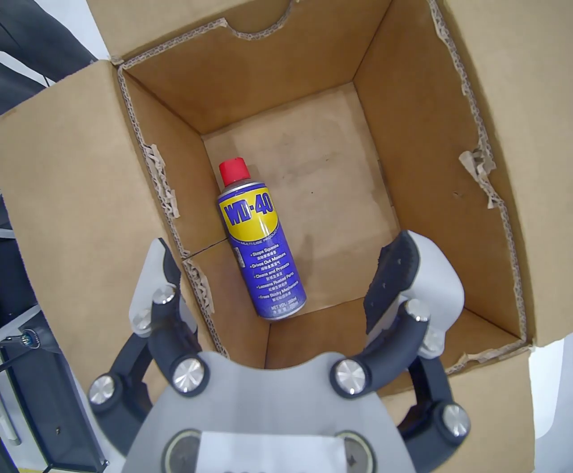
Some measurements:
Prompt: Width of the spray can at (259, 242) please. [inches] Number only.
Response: 2.5

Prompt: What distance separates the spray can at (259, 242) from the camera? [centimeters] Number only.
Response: 23.9

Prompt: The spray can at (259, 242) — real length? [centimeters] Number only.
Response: 19.5

